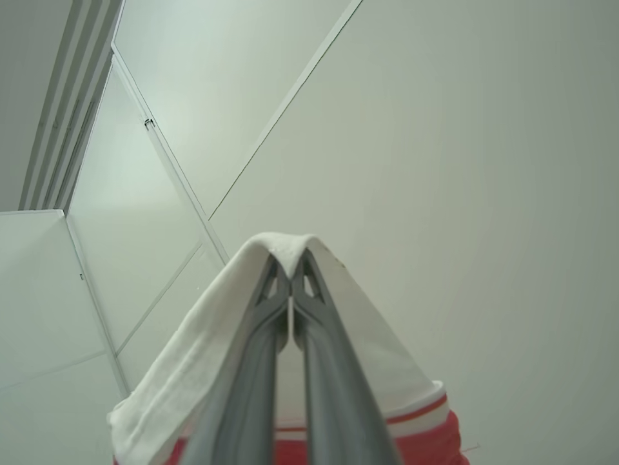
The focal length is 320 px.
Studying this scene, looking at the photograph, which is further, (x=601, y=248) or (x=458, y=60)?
(x=458, y=60)

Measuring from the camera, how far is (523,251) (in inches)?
14.96

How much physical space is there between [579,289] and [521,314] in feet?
0.201

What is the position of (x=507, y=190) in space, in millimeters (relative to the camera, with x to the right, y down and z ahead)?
(230, -48, 387)

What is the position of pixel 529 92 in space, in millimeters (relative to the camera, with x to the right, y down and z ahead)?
(248, -158, 374)

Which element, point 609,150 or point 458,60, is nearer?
point 609,150

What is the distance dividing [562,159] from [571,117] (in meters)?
0.045

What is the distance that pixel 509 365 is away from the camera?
39.3 centimetres

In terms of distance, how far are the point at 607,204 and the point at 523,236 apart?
3.14 inches

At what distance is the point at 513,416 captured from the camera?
400 millimetres

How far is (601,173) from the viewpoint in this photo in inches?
13.52

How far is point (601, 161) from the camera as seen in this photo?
34.4 cm

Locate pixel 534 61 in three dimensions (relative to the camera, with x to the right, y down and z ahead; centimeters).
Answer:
(25.4, -19.3, 37.0)

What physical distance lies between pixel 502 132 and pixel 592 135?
83 mm

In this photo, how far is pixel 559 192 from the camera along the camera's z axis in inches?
14.20

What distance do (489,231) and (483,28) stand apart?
0.807 ft

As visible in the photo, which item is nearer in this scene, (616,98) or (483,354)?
(616,98)

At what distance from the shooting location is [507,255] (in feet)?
1.275

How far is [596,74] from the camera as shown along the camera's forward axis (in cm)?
34.3

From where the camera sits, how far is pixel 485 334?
0.407 metres
